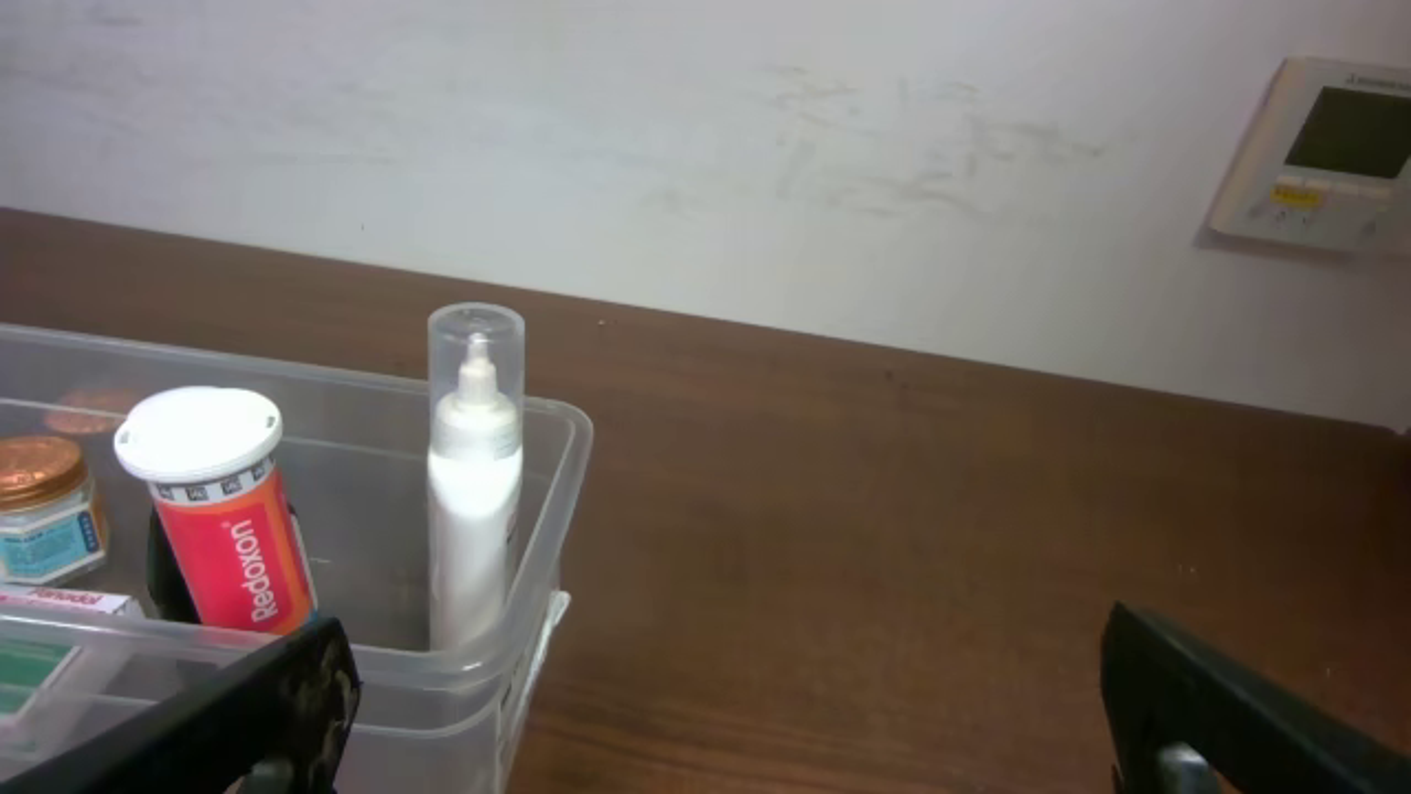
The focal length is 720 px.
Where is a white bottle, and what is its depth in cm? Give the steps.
Location: (477, 455)
Edge pixels: (431, 491), (519, 491)
Apparent span = 519 - 431 = 88 px
Real span ~ 2.8 cm
Distance from the camera = focal length * real span / apparent span = 720 * 2.8 / 88 = 22.9 cm
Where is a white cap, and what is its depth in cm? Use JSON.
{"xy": [203, 431], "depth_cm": 18.0}
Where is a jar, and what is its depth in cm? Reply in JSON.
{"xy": [51, 510], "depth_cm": 27.8}
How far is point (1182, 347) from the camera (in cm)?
60.7
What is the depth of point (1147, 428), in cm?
56.1
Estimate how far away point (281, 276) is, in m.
0.60
